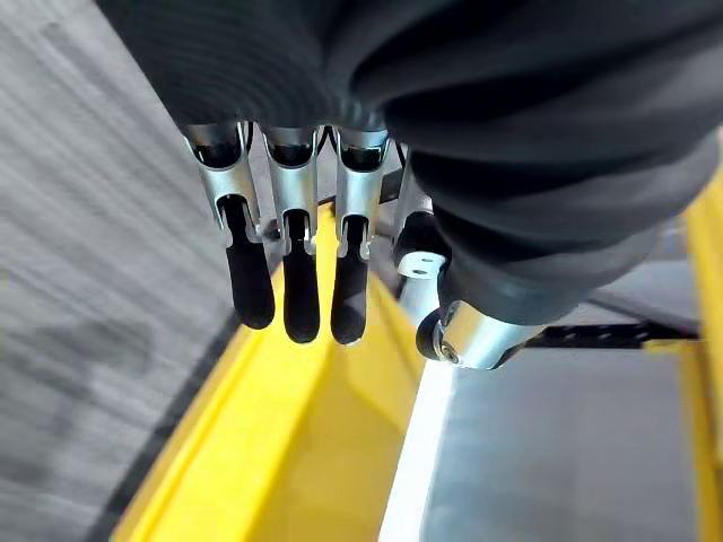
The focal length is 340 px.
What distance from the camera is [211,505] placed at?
1.410ft

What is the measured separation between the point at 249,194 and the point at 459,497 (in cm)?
85.6

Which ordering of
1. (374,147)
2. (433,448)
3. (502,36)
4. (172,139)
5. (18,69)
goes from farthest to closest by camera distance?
(433,448) > (172,139) > (18,69) > (374,147) > (502,36)

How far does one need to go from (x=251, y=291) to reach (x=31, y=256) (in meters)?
0.544

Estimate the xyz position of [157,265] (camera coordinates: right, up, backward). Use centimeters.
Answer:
(-36.4, 2.8, -58.5)

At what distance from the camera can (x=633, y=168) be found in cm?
4.6

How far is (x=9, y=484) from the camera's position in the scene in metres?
0.434

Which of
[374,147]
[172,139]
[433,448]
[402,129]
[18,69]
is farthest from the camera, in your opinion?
[433,448]

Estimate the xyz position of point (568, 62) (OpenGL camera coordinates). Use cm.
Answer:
(2.4, 2.6, -4.1)

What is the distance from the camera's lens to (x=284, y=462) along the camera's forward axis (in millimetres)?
512

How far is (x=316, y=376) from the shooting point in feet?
1.870

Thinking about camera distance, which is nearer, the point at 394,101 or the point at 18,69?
the point at 394,101

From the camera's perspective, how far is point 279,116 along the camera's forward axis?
74 millimetres

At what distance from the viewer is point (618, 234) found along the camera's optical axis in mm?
53

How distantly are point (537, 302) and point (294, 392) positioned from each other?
0.513 metres

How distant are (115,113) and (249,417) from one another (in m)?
0.534

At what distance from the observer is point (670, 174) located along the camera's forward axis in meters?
0.045

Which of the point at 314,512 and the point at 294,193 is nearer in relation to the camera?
the point at 294,193

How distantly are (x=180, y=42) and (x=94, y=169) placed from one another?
2.071 feet

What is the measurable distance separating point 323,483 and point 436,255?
0.573m

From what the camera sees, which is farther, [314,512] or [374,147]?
[314,512]

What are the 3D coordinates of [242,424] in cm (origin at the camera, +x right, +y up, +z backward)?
(-17.7, -19.7, -47.3)

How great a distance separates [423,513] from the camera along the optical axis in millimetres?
760
